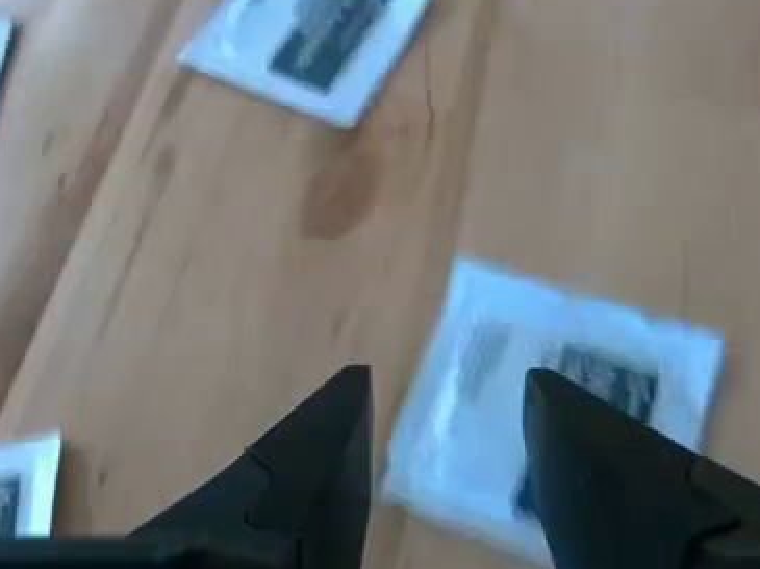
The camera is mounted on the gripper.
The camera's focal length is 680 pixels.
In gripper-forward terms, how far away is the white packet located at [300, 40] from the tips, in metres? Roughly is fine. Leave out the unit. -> 0.10
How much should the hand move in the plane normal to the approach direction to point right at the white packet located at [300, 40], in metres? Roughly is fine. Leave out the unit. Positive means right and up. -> (-0.04, 0.06)
